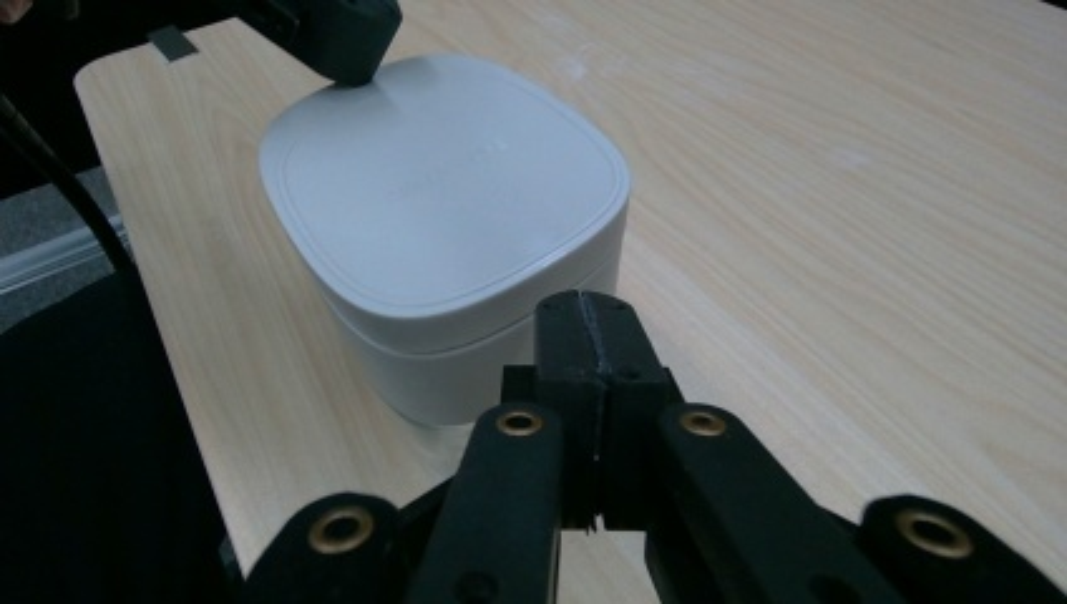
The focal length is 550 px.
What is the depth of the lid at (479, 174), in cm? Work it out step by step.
Actual size ≈ 7.3 cm
Edges: (307, 260), (586, 121)
Apparent size = √((586 - 307)² + (260 - 121)²) = 312 px
Distance from the camera = focal length · actual size / apparent size = 550 · 7.3 / 312 = 12.9 cm
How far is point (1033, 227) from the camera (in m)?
0.266
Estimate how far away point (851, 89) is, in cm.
33.6
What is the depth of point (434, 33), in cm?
38.5
